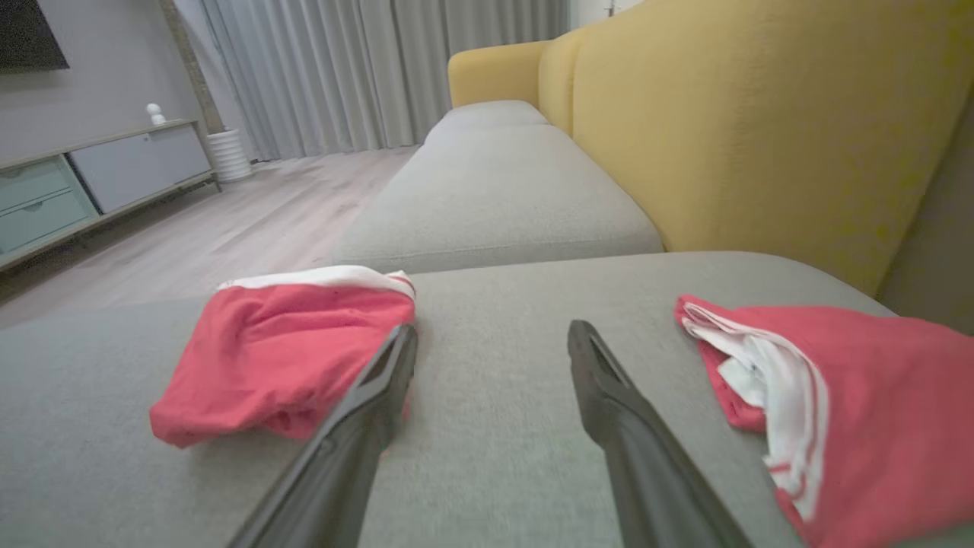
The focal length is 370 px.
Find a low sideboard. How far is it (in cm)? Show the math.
Position in the image: (92, 183)
Edges: (79, 144), (107, 220)
Apparent size = √((107 - 79)² + (220 - 144)²) = 81 px
Real size ≈ 37.9 cm
Distance = focal length × real size / apparent size = 370 × 37.9 / 81 = 173.1 cm
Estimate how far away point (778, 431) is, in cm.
19.0
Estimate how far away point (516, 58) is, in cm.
237.9
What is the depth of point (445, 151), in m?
1.096
